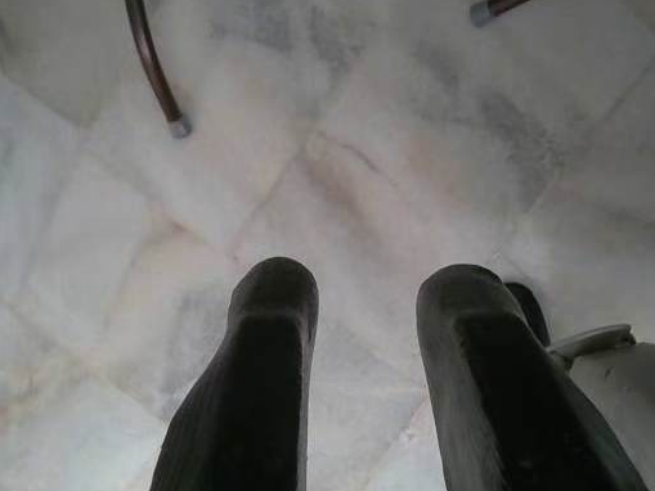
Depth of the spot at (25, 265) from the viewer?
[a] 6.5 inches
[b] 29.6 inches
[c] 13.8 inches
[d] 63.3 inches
b
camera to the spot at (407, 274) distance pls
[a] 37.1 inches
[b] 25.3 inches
b
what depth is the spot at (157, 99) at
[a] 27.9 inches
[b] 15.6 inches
a
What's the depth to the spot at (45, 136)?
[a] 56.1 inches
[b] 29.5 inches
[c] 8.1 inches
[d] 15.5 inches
b
